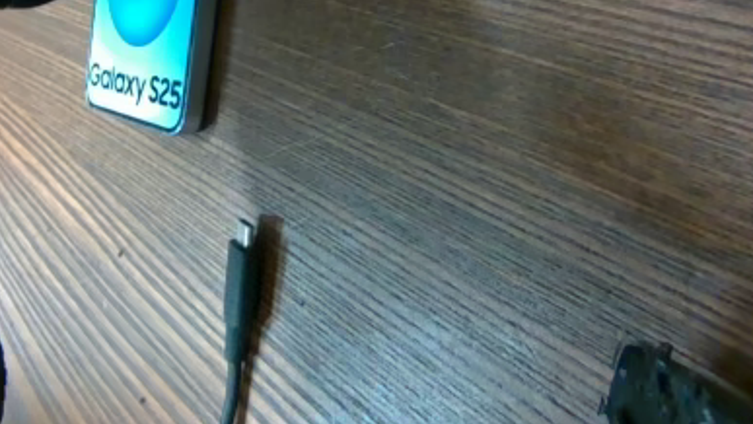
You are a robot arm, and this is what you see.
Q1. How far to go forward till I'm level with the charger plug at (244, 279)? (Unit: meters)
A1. 0.069 m

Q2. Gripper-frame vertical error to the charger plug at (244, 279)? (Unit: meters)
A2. down: 0.034 m

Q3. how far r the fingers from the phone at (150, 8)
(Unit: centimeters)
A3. 14.0 cm

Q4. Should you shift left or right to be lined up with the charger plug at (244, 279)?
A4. left

